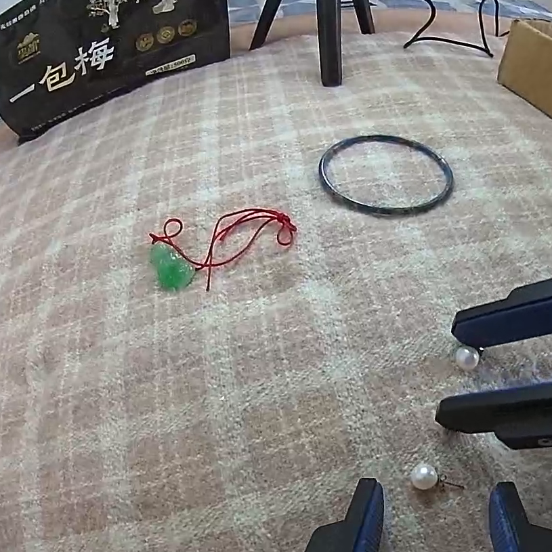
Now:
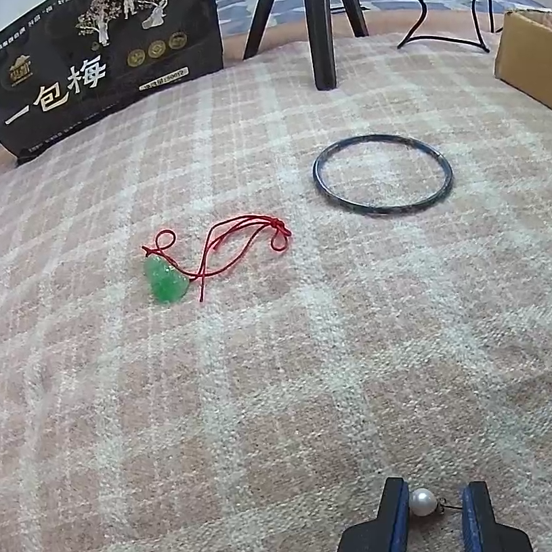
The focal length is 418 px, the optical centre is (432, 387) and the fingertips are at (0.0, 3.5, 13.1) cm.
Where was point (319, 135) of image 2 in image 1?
[325, 132]
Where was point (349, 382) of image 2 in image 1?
[350, 374]
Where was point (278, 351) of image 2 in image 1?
[283, 343]
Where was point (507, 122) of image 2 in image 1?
[507, 129]
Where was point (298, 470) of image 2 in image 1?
[300, 456]
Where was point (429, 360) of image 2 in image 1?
[426, 358]
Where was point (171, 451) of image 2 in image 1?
[175, 435]
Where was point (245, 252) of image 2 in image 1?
[251, 245]
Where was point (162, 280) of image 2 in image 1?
[168, 268]
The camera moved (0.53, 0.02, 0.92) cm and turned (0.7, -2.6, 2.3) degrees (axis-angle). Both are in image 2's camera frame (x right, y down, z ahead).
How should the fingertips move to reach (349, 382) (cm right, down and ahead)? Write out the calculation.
Same point in image 1: (350, 374)
Lens distortion: small
With the camera's turn undone = (350, 374) rotated by (-0.7, 2.6, -2.3) degrees = (369, 382)
Disparity in x = 369 - 349 = 20 px
Pixels from centre = 369 - 432 = -63 px
Depth = (focal length × move right - pixels from centre × move ahead) / disparity = (418 × 0.53 - (-63) × 0.92) / 20 = (221.54 - (-57.96)) / 20 = 279.5 / 20 = 14.0 cm
Right of the camera = (x - centre x) × depth / focal length = (349 - 432) × 14.0 / 418 = -2.8 cm
Down from the camera = (y - centre y) × depth / focal length = (382 - 387) × 14.0 / 418 = -0.2 cm
Offset = (right, down, depth) - fingertips = (-2.8, -0.2, 14.0) - (0.0, 3.5, 13.1) = (-2.8, -3.7, 0.9) cm
Is that point where the fingertips would close? no
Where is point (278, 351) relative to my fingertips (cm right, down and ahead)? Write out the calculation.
Same point in image 1: (283, 343)
Lens distortion: small
With the camera's turn undone = (283, 343) rotated by (-0.7, 2.6, -2.3) degrees = (303, 354)
Disparity in x = 303 - 278 = 25 px
Pixels from centre = 303 - 432 = -129 px
Depth = (focal length × move right - pixels from centre × move ahead) / disparity = (418 × 0.53 - (-129) × 0.92) / 25 = (221.54 - (-118.68)) / 25 = 340.22 / 25 = 13.6 cm
Right of the camera ≈ -5.3 cm
Down from the camera ≈ -1.2 cm
Offset = (right, down, depth) - fingertips = (-5.3, -1.2, 13.6) - (0.0, 3.5, 13.1) = (-5.3, -4.7, 0.5) cm
Is that point where the fingertips would close? no
